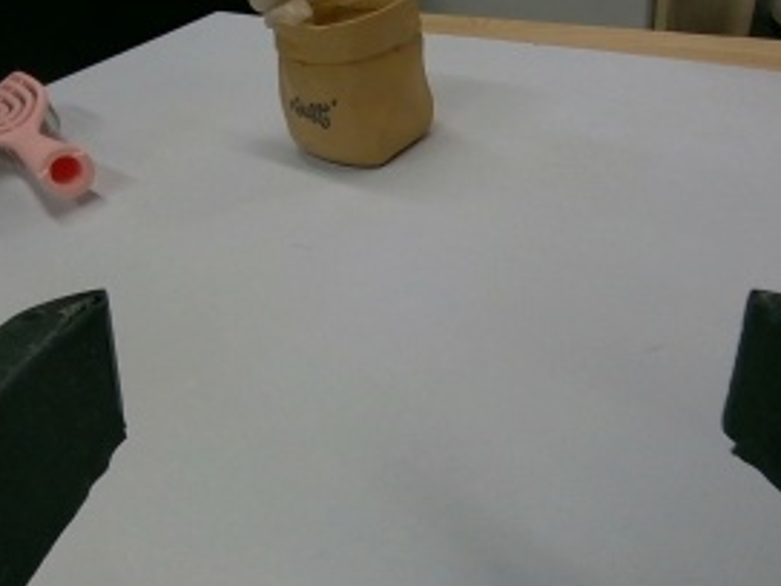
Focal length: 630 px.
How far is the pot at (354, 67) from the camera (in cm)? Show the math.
Real size ≈ 7.5 cm
Edges: (279, 72), (419, 30)
Size in pixels = √((419 - 279)² + (72 - 30)²) = 146 px
Depth = focal length · real size / size in pixels = 630 · 7.5 / 146 = 32.4 cm
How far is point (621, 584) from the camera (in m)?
0.144
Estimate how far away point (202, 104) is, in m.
0.464
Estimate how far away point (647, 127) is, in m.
0.310
